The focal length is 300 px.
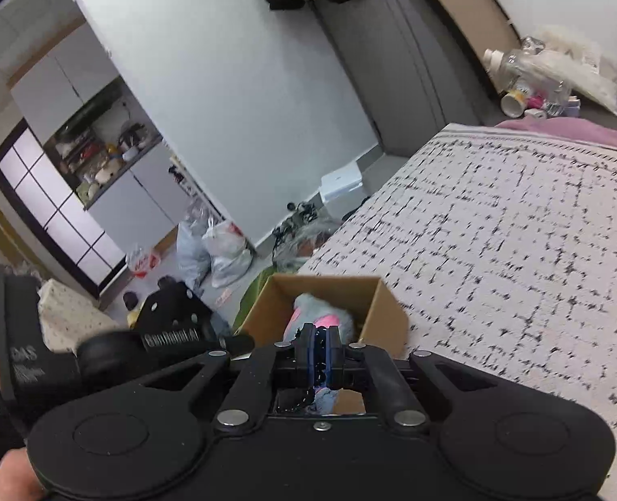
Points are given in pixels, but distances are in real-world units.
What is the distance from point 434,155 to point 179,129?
3.575 feet

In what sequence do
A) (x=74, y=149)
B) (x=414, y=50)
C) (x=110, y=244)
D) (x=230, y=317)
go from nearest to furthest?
1. (x=414, y=50)
2. (x=230, y=317)
3. (x=74, y=149)
4. (x=110, y=244)

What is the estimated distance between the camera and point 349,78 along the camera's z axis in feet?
4.554

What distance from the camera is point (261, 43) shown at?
1134mm

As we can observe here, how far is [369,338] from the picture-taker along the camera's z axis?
0.788 feet

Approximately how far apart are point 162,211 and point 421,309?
2.346m

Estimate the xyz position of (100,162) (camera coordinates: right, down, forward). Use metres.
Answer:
(-1.778, -0.755, 2.040)

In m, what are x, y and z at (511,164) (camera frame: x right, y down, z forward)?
(0.324, -0.142, 0.391)

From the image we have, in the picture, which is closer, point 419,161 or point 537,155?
point 537,155

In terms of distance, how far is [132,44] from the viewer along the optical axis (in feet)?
2.961

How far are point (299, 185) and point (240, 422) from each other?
1459 mm

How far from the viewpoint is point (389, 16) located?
90.7 centimetres

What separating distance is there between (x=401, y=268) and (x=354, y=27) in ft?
4.120

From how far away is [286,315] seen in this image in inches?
14.70

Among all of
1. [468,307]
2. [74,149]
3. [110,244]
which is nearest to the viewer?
[468,307]

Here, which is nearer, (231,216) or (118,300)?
(231,216)

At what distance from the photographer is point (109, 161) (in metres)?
1.959

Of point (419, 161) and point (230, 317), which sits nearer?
point (419, 161)

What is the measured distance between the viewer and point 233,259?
139.6cm

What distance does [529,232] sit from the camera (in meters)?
0.304

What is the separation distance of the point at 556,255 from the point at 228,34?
141.3cm

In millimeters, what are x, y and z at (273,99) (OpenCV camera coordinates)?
(-165, -697, 1269)

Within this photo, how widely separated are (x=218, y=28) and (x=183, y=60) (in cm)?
21.2
